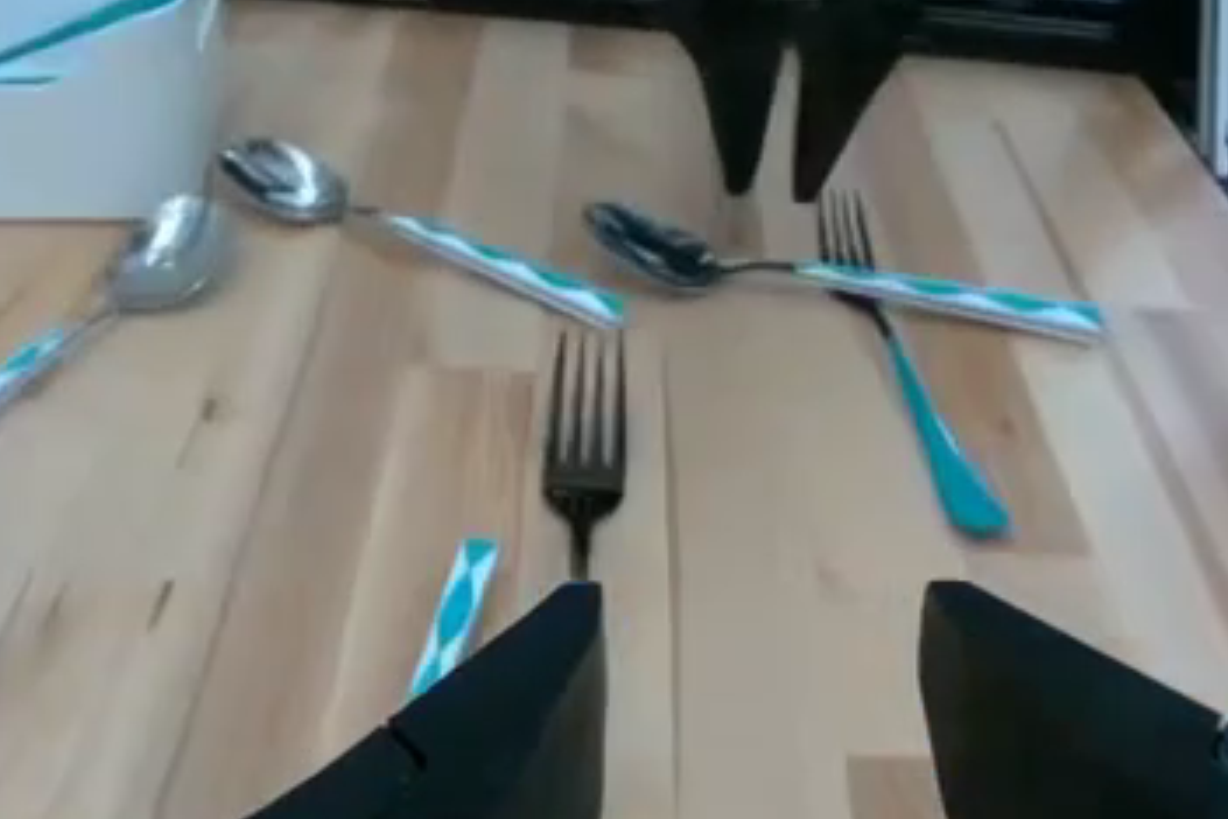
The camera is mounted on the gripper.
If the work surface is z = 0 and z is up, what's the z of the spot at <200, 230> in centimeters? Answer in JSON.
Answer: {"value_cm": 1.7}
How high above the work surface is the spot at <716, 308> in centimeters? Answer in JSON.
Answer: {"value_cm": 0.0}
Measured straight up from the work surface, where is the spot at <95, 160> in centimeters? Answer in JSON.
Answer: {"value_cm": 2.8}
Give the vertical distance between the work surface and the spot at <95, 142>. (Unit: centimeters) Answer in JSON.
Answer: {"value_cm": 3.5}
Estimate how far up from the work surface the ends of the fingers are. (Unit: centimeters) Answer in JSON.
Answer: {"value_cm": 16.2}
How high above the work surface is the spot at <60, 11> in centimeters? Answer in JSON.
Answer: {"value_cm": 3.7}
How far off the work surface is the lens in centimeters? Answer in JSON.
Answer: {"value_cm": 24.9}
